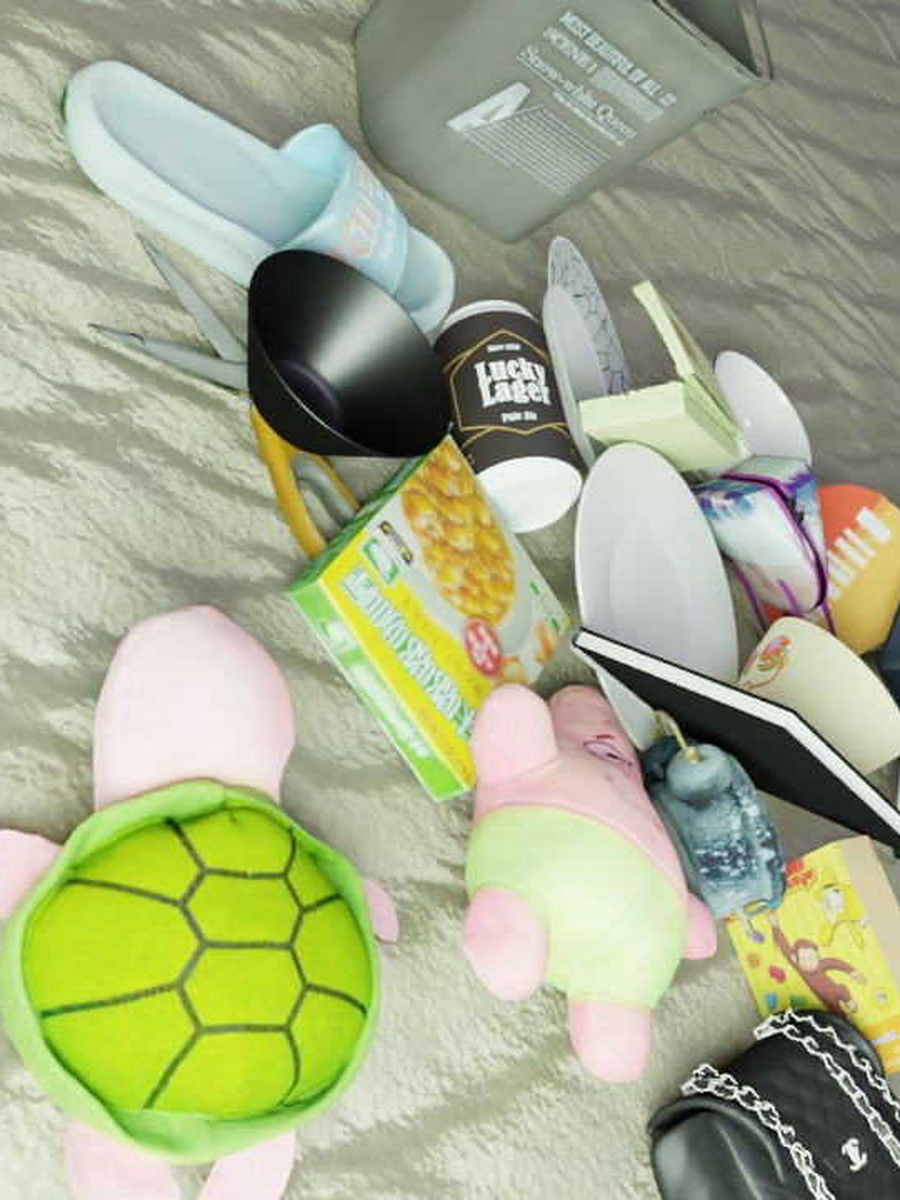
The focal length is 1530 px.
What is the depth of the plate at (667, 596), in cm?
94.7
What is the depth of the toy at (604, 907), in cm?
76.3
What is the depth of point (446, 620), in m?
0.786
